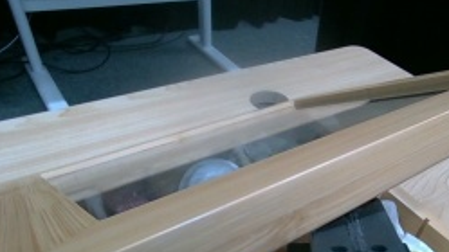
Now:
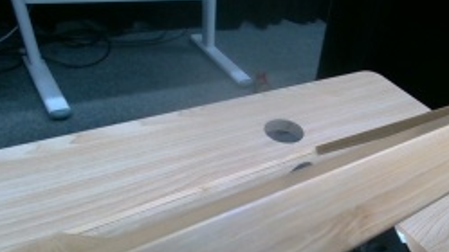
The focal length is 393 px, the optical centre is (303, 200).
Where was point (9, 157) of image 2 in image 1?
[0, 130]
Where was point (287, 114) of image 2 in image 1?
[273, 86]
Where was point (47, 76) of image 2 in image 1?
[49, 81]
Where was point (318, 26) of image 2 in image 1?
[313, 21]
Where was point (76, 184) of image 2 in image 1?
[64, 152]
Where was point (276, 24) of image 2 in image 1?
[272, 22]
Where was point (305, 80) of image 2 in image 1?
hidden
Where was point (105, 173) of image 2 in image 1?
[93, 142]
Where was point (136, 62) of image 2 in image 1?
[135, 64]
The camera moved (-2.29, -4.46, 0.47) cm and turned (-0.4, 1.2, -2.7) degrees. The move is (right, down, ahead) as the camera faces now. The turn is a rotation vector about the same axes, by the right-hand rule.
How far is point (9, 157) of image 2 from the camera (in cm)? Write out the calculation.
Match in image 1: (0, 130)
Lens distortion: small
Corrected for the turn = (0, 130) rotated by (0.4, -1.2, 2.7) degrees = (-10, 111)
Shift in y = 111 - 157 = -46 px
Pixels from centre = 111 - 200 = -89 px
Depth = (focal length · move down - pixels from centre · move ahead) / shift = (393 · (-4.46) - (-89) · 0.47) / (-46) = (-1752.78 - (-41.83)) / (-46) = -1710.95 / (-46) = 37.2 cm
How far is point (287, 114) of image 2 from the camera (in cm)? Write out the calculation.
Match in image 1: (273, 86)
Lens distortion: small
Corrected for the turn = (273, 86) rotated by (0.4, -1.2, 2.7) degrees = (270, 81)
Shift in y = 81 - 114 = -33 px
Pixels from centre = 81 - 200 = -119 px
Depth = (focal length · move down - pixels from centre · move ahead) / shift = (393 · (-4.46) - (-119) · 0.47) / (-33) = (-1752.78 - (-55.93)) / (-33) = -1696.85 / (-33) = 51.4 cm
